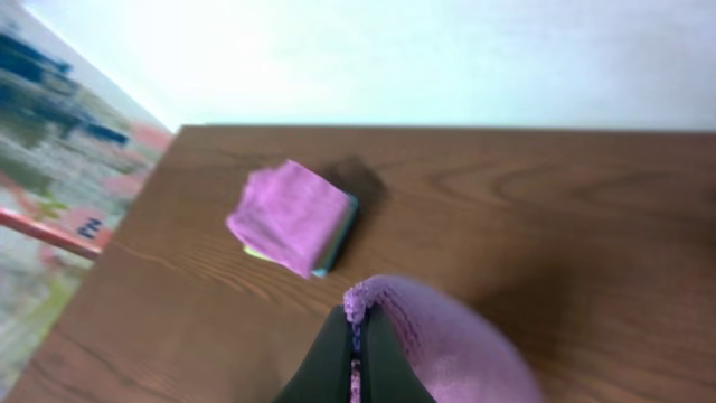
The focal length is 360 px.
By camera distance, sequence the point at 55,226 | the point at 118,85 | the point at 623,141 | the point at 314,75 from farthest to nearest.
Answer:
the point at 118,85 → the point at 55,226 → the point at 314,75 → the point at 623,141

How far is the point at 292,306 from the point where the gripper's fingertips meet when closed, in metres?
0.490

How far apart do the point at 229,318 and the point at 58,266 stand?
0.713 m

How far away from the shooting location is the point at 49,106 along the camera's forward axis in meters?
0.932

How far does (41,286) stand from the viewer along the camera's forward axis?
3.114ft

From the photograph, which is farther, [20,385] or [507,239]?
[20,385]

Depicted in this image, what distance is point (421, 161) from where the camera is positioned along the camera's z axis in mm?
599

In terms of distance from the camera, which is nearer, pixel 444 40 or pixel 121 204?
pixel 444 40

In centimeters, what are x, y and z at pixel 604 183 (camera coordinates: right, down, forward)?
(32.4, -2.2, 46.6)

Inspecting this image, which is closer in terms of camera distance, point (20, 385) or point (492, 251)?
point (492, 251)

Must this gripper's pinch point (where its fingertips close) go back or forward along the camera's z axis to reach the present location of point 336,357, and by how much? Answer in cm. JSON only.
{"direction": "back", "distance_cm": 2.9}

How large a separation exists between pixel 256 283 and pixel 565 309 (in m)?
0.450

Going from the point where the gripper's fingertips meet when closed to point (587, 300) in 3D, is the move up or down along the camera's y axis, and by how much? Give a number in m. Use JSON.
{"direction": "down", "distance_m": 0.080}

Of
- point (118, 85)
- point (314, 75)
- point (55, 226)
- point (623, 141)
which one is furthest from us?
point (118, 85)

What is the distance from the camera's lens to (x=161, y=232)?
774mm

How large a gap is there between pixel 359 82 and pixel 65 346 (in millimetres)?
771

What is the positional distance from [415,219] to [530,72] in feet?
0.861

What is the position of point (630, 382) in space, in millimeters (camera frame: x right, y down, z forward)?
(277, 183, 361)

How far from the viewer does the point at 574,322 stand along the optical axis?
404mm

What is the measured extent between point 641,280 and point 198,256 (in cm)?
68.3

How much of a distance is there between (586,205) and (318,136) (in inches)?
18.81

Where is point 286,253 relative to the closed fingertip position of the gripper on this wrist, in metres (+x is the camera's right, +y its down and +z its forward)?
(-0.093, 0.039, 0.407)

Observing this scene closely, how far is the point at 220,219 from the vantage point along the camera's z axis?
72.1 cm

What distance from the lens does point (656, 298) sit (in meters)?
0.386

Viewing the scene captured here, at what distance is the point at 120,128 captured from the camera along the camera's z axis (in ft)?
3.546

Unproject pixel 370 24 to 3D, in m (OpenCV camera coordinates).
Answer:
(0.024, -0.264, 0.543)

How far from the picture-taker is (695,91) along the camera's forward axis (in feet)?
1.425
